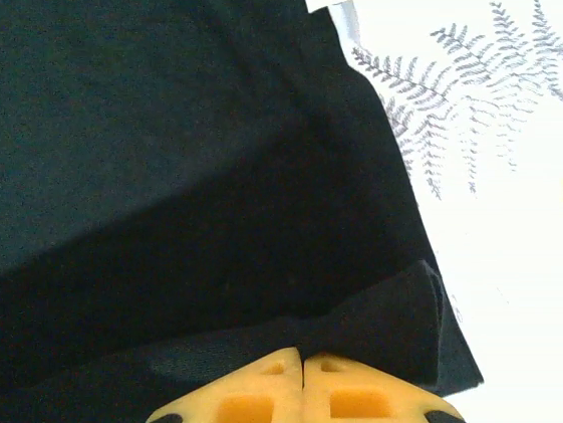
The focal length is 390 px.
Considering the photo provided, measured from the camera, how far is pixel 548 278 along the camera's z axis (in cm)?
19.4

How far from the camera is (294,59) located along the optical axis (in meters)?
0.207

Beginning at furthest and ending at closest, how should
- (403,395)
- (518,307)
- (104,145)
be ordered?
(104,145) > (518,307) > (403,395)

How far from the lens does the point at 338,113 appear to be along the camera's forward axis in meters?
0.205

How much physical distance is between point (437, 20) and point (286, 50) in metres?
0.080

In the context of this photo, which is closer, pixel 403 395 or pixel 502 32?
pixel 403 395

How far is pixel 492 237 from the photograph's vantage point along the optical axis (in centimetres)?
19.7

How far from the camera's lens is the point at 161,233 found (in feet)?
0.715

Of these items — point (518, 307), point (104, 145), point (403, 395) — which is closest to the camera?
point (403, 395)

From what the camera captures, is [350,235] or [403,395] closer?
[403,395]

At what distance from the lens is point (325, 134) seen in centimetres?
20.5

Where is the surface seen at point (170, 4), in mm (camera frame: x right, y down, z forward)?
(-60, -111, 214)

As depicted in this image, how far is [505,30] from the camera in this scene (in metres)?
0.198

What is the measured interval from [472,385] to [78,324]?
21.9 cm

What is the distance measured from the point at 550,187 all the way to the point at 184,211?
0.192 metres

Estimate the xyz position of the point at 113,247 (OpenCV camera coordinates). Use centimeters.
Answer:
(-9.3, 2.0, 22.1)

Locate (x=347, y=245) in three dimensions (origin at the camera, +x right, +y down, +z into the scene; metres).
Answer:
(0.035, 0.018, 0.206)

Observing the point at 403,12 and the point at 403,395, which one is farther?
the point at 403,12

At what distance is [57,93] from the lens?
0.223m

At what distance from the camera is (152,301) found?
0.221m

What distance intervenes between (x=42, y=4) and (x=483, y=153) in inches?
9.99

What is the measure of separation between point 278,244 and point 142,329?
0.092m

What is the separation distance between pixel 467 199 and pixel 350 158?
0.064m
